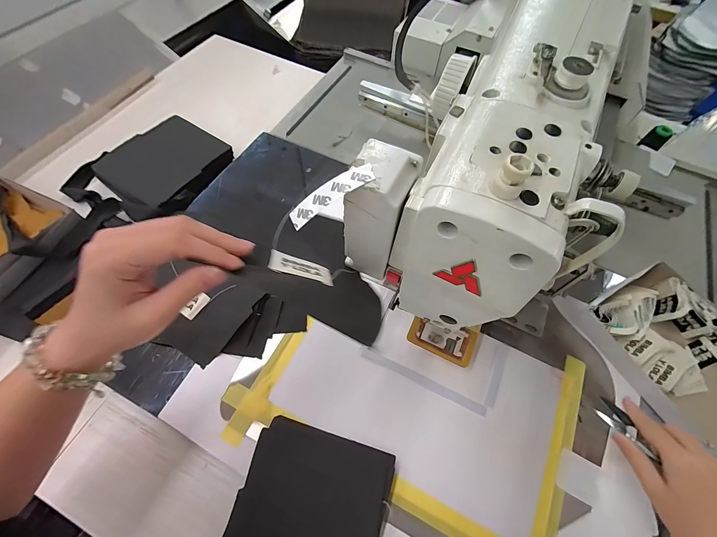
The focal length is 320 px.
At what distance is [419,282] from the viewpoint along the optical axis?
11.17 inches

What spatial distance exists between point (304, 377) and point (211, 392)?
10.9cm

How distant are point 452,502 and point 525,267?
0.938 feet

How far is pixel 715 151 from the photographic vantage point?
2.252 feet

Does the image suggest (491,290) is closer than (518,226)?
No

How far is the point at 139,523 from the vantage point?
13.11 inches

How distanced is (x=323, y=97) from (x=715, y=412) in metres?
0.784

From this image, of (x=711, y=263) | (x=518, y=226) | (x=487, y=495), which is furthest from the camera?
(x=711, y=263)

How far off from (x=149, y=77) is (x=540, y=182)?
80.5 cm

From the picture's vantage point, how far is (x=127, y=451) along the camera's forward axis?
0.365m

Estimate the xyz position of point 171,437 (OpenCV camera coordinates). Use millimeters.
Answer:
(-215, 195, 372)

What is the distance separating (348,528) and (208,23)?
4.386 ft

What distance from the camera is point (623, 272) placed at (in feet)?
1.697

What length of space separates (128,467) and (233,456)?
115 mm

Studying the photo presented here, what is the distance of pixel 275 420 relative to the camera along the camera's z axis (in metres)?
0.363

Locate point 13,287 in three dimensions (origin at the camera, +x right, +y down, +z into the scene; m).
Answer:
(-0.467, 0.026, 0.438)

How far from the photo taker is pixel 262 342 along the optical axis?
1.348 ft

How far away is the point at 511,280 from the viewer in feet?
0.732

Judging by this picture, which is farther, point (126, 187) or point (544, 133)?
point (126, 187)

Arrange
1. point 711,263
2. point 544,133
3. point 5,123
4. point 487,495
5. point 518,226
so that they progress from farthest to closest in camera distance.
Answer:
point 5,123
point 711,263
point 487,495
point 544,133
point 518,226

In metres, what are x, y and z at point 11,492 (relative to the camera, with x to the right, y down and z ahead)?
(-0.259, 0.167, 0.241)

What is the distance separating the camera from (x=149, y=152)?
57.3 cm

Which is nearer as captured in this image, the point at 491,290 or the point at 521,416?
the point at 491,290
